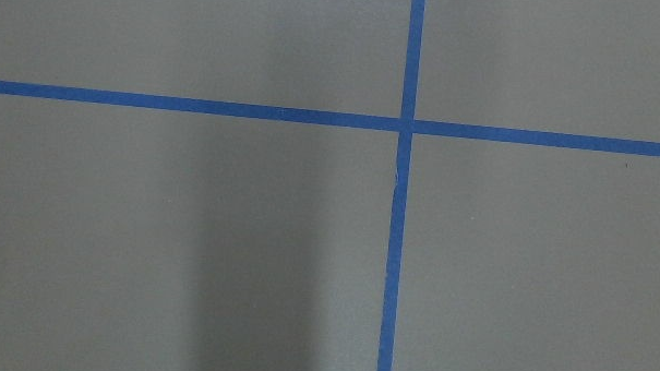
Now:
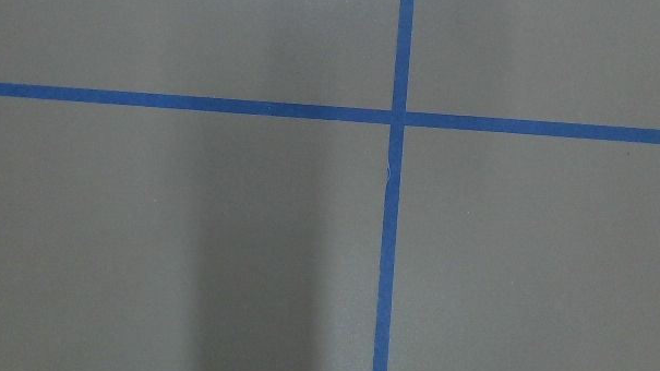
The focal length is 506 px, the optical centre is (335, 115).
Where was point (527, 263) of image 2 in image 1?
[528, 268]
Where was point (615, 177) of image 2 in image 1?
[613, 187]
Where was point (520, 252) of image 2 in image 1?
[522, 257]
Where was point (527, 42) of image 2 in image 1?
[531, 55]
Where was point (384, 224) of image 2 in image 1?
[391, 228]
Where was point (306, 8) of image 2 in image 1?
[319, 18]
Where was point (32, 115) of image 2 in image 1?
[50, 115]
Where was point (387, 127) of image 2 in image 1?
[396, 134]
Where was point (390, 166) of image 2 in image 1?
[397, 172]
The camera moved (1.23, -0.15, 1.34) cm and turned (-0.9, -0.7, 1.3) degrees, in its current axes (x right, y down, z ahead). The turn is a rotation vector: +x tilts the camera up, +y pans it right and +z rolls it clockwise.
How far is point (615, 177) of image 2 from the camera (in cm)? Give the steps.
In image 1: (613, 187)
Lens distortion: small
Corrected for the turn = (613, 187) rotated by (0.9, 0.7, -1.3) degrees = (622, 173)
Parallax in x = 622 - 615 = 7 px, too small to triangulate
Depth by eye ≈ 35.9 cm
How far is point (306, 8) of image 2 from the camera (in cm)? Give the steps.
In image 1: (319, 18)
Lens distortion: small
Corrected for the turn = (319, 18) rotated by (0.9, 0.7, -1.3) degrees = (323, 10)
Parallax in x = 323 - 306 = 17 px
Pixels from centre = 323 - 335 = -12 px
Depth = (focal length · move right - pixels from centre · move ahead) / parallax = (506 · 1.23 - (-12) · 1.34) / 17 = (622.38 - (-16.08)) / 17 = 638.46 / 17 = 37.6 cm
